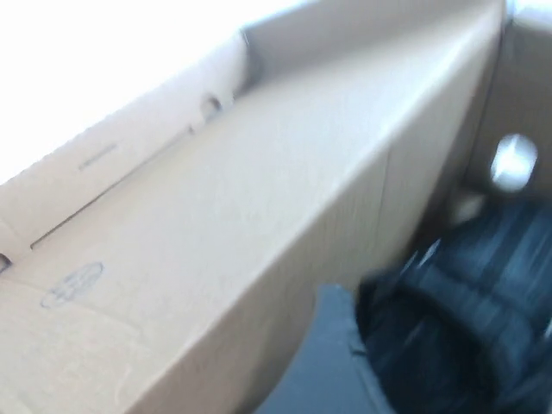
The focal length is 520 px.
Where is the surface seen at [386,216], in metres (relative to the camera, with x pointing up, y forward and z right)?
(0.001, 0.253, 0.055)

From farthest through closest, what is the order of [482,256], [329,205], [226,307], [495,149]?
[495,149] → [482,256] → [329,205] → [226,307]

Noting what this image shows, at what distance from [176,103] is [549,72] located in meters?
0.23

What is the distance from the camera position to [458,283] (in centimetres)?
23.7

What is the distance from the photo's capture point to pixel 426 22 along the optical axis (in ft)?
0.99

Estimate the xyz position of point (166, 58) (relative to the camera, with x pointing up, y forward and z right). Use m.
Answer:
(0.115, 0.375, -0.076)

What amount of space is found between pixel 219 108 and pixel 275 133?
128mm

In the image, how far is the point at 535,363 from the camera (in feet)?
0.68

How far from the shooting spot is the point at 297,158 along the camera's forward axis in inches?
8.93

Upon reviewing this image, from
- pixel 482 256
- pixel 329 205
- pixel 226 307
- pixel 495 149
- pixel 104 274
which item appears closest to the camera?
pixel 226 307

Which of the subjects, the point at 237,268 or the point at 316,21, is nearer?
the point at 237,268

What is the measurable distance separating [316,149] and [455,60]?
0.263 ft

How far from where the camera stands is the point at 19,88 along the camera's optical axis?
0.30m

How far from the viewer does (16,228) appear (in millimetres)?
299

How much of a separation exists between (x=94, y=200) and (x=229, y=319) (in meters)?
0.20

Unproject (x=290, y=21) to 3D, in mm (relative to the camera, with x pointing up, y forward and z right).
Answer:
(140, 375, 12)

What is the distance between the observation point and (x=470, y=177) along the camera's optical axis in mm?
354

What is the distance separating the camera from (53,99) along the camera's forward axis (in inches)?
12.64

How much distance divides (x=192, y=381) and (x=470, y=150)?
0.825 feet

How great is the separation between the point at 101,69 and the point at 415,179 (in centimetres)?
21.1

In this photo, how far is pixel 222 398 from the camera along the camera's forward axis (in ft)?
0.59

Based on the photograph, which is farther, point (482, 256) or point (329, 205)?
point (482, 256)

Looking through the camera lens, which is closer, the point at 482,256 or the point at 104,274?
the point at 104,274
